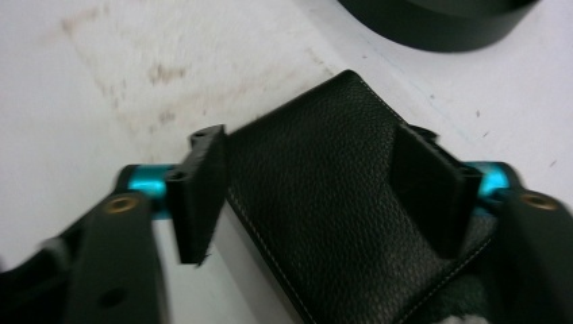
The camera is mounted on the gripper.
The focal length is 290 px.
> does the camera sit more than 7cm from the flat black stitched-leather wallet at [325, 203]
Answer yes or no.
yes
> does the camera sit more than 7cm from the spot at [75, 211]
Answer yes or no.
yes
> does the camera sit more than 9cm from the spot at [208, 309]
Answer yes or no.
yes
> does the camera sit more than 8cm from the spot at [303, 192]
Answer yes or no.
yes
